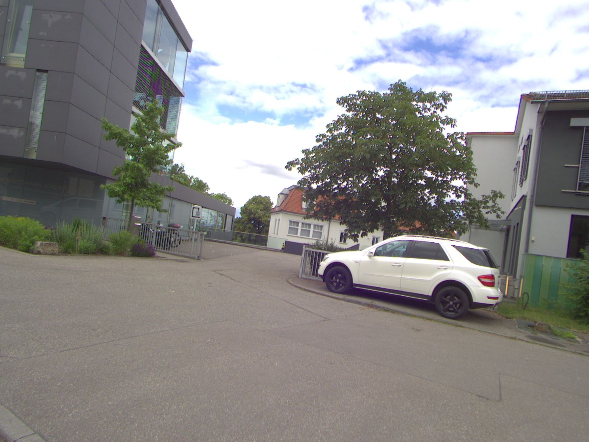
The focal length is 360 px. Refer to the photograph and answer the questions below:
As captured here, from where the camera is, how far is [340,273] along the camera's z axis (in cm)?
1025

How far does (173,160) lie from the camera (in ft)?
47.0

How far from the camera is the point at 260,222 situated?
235 feet

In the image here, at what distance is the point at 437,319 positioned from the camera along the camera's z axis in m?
8.06

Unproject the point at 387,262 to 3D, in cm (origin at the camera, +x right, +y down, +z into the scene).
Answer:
(238, 101, 918)

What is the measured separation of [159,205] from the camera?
41.6ft

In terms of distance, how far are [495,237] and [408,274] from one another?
17.0 metres

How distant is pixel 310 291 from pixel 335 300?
38.7 inches

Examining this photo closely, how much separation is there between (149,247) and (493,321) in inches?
425

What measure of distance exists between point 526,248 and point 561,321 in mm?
5469

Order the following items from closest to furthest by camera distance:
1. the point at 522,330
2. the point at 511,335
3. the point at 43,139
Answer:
the point at 511,335 < the point at 522,330 < the point at 43,139

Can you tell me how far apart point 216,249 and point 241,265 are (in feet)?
26.1

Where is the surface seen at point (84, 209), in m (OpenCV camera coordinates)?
(-9.64, -0.51, 16.85)

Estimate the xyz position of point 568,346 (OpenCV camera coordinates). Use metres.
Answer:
(5.60, 2.46, 7.30)

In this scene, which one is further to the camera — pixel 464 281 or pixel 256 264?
pixel 256 264

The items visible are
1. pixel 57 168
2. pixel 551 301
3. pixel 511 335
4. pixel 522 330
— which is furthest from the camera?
pixel 57 168

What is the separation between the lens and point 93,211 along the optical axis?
55.2ft

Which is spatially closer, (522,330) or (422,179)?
(522,330)

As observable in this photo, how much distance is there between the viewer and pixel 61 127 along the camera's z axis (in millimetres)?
13429

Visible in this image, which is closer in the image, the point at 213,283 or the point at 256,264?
the point at 213,283

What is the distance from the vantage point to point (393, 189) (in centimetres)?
1307

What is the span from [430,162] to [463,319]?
5.22 meters

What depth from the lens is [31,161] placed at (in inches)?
569
